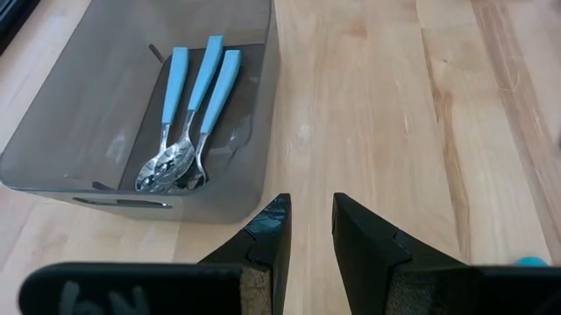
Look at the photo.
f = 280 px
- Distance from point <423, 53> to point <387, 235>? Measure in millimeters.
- 227 mm
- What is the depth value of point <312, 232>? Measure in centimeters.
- 19.2 cm
